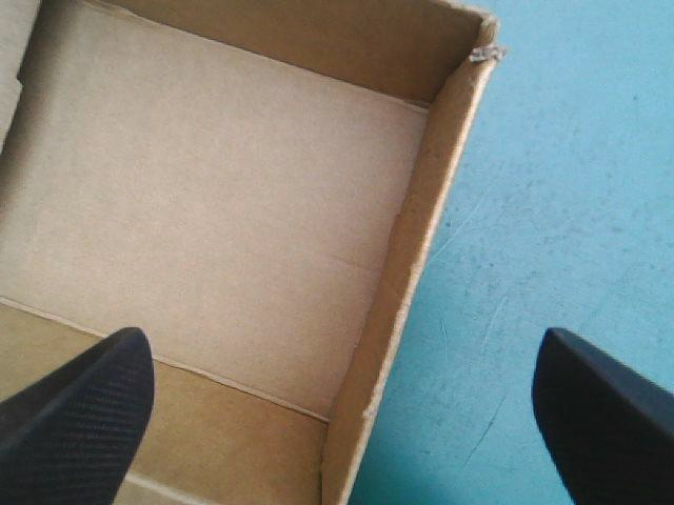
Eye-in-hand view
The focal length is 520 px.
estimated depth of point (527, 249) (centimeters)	28.0
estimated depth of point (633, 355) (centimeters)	27.5
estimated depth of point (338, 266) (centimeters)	28.6
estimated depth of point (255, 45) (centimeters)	28.0
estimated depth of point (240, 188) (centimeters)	29.0
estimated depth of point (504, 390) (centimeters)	27.8
